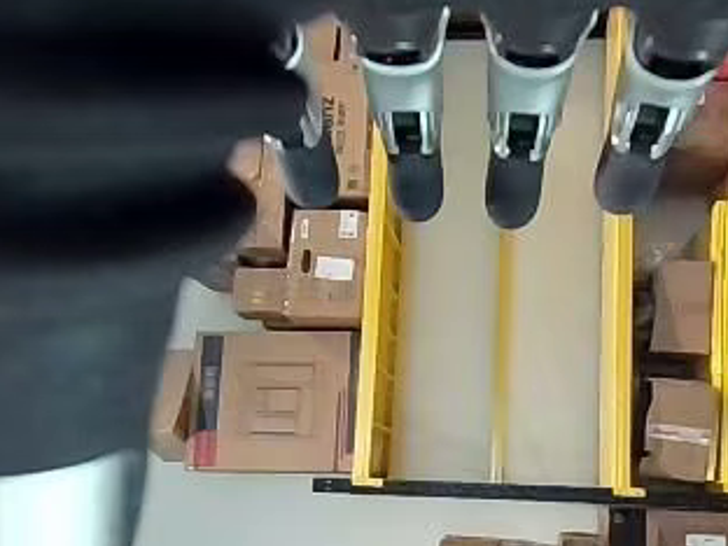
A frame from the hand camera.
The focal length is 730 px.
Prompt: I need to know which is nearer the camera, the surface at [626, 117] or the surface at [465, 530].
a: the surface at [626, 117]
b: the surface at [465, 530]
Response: a: the surface at [626, 117]

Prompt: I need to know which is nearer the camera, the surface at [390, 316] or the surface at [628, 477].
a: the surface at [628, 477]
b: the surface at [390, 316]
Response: a: the surface at [628, 477]

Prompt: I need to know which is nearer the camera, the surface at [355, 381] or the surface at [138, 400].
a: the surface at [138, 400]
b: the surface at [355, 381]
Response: a: the surface at [138, 400]

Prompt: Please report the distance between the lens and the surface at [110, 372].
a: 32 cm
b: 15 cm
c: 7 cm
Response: c: 7 cm

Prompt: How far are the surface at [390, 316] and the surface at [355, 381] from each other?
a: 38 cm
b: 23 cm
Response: b: 23 cm

